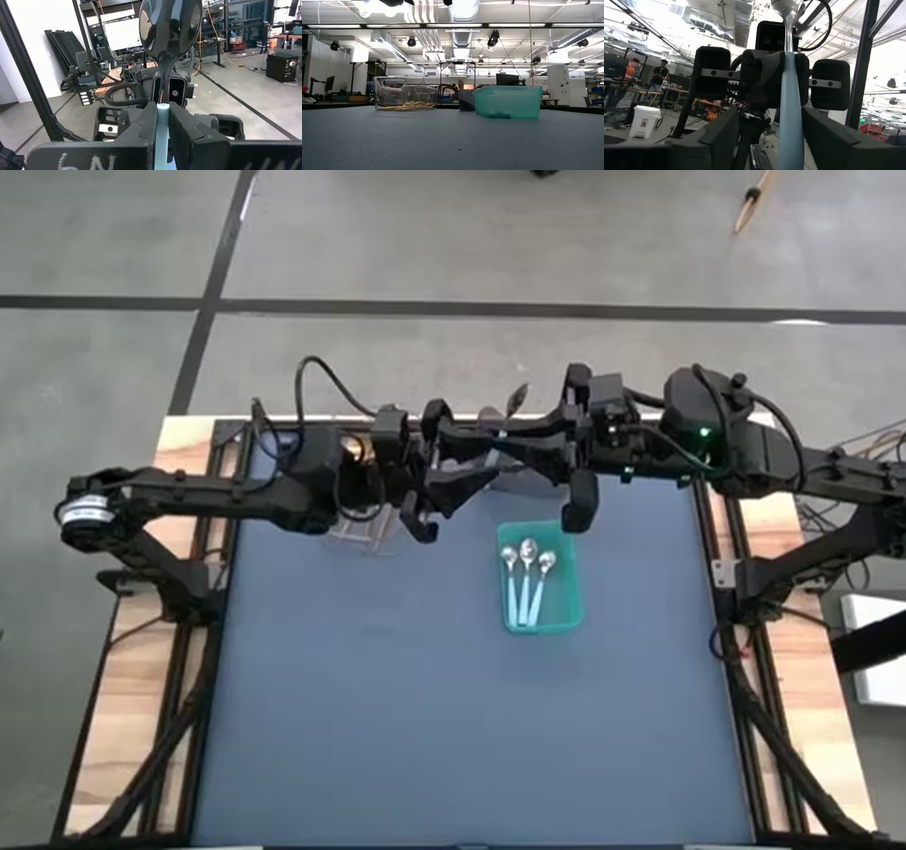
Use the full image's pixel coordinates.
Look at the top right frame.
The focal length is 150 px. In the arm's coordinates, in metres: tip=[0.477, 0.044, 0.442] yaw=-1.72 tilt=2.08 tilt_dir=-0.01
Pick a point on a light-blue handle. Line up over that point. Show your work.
Light-blue handle: at (790, 108)
Where the gripper would land: (770, 113)
Error right in the image ≈ 0.009 m
Error up in the image ≈ -0.016 m, ignoring height (the point only appears above the landing spot because of the viewpoint)
Image right, in the arm's axes = (cos(yaw), sin(yaw)) = (cos(-1.72), sin(-1.72)) = (-0.149, -0.989)
Image up, in the arm's axes = (-sin(yaw), cos(yaw)) = (0.989, -0.149)
Move = error right · image right + error up · image up = 0.009 · (-0.149, -0.989) + (-0.016) · (0.989, -0.149) = (-0.017, -0.007) m
Goal = tip + move = (0.477, 0.044) + (-0.017, -0.007) = (0.460, 0.037) m
Length of the move = √((-0.017)² + (-0.007)²) = 0.018 m
Already lined up (within 0.02 m)? 0.018 < 0.02, so yes
